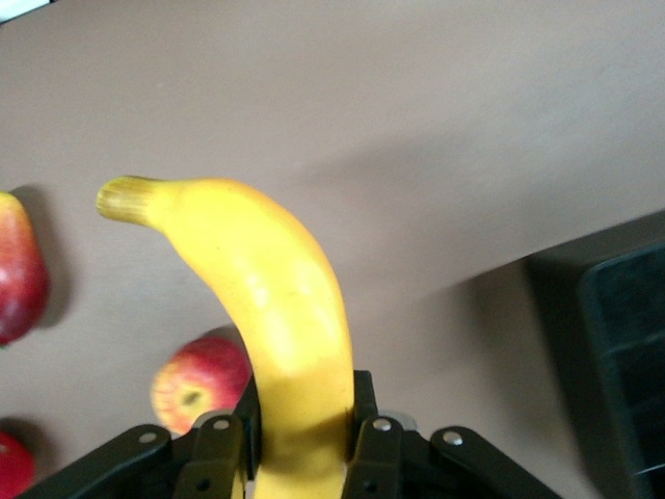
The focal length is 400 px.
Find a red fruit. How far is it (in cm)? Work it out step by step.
Pixel: (24, 276)
Edges: (24, 211), (24, 334)
Apparent size = 334 - 211 = 123 px
Actual size ≈ 9.8 cm
Depth = focal length × actual size / apparent size = 400 × 9.8 / 123 = 31.9 cm
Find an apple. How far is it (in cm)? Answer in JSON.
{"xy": [206, 374], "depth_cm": 29.1}
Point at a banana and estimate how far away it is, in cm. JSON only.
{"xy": [250, 250], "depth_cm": 12.0}
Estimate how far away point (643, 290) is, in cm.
33.9
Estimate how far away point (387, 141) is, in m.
0.33
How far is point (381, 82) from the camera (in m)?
0.32
